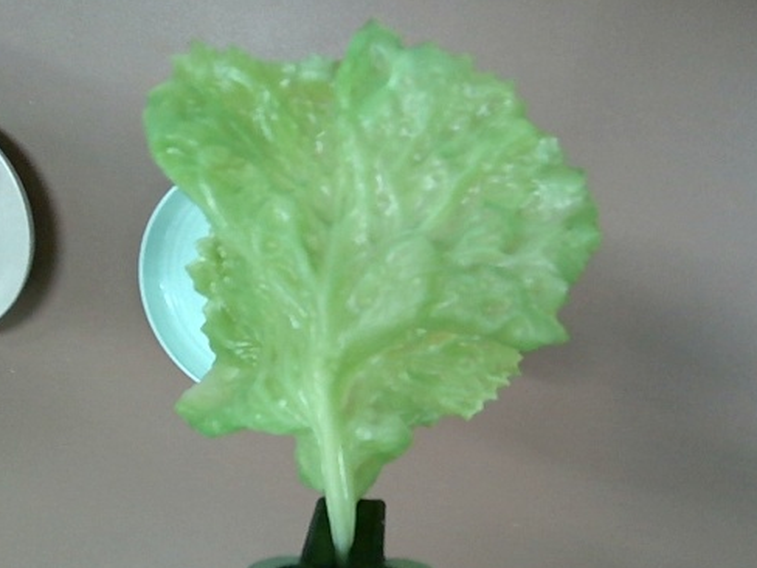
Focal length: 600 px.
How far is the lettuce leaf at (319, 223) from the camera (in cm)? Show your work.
Physical size ≈ 11.2 cm
Endpoints: (172, 73), (490, 398)
Apparent size = √((490 − 172)² + (398 − 73)²) = 455 px
Depth = focal length × physical size ÷ apparent size = 600 × 11.2 ÷ 455 = 14.8 cm
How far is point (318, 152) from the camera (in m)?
0.142
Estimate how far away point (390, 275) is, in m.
0.140
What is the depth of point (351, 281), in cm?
14.1
